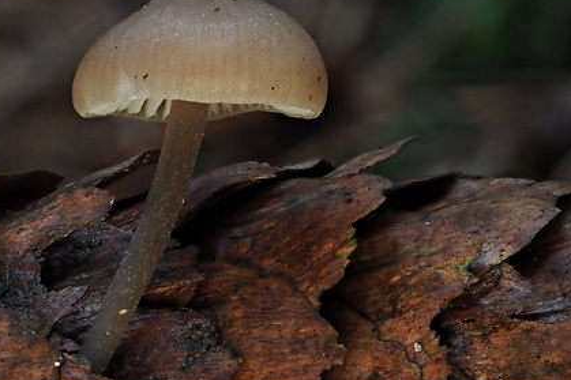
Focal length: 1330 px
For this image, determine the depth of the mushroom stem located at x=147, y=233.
about 10.5 cm
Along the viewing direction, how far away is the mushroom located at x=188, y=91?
about 10.2 cm
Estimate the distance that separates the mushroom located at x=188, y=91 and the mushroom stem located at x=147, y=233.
about 1.2 cm
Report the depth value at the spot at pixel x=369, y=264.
about 10.7 cm
